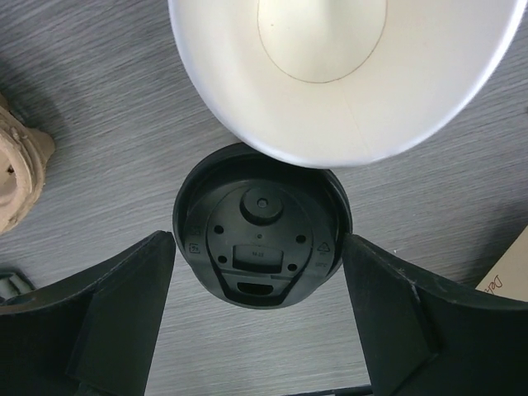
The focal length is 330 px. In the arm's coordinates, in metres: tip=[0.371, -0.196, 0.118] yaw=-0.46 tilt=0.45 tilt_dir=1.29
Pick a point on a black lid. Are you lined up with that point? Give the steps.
Black lid: at (262, 223)
Spot straight below the gripper: (257, 239)
Offset right in the image: about 0.003 m
Offset up in the image: about 0.010 m
Image right, in the arm's axes = (cos(yaw), sin(yaw)) = (cos(-0.46), sin(-0.46)) = (0.896, -0.444)
Image up, in the arm's axes = (-sin(yaw), cos(yaw)) = (0.444, 0.896)
Move = offset right * image right + offset up * image up = 0.003 * (0.896, -0.444) + 0.010 * (0.444, 0.896) = (0.007, 0.008) m
Goal = tip + move = (0.371, -0.196) + (0.007, 0.008) = (0.378, -0.188) m
Distance to move = sqrt(0.007^2 + 0.008^2) = 0.011 m
Lined up (within 0.02 m)? 0.011 < 0.02, so yes
